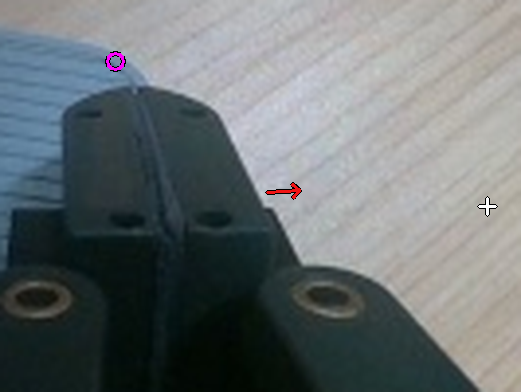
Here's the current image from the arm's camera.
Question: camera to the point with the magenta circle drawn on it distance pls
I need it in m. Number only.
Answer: 0.117

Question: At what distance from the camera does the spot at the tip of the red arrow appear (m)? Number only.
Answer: 0.137

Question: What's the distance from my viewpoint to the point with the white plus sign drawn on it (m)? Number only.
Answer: 0.140

